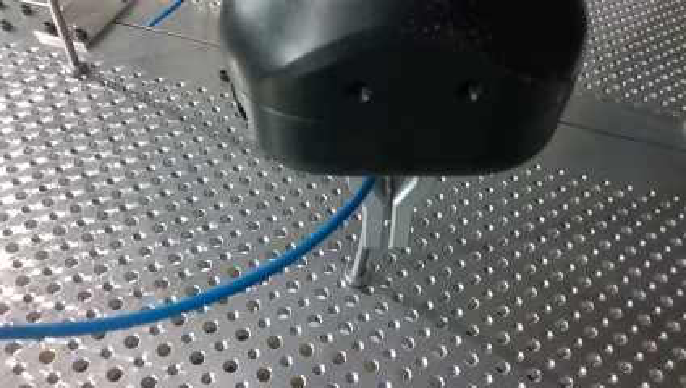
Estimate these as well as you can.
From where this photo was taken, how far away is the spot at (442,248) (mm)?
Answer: 362 mm.
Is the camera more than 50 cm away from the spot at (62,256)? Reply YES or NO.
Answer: NO.
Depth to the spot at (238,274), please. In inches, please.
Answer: 12.8 in.
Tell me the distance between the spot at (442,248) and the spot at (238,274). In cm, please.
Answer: 14.7 cm.
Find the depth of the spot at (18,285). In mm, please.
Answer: 302 mm.
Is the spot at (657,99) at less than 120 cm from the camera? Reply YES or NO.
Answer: YES.
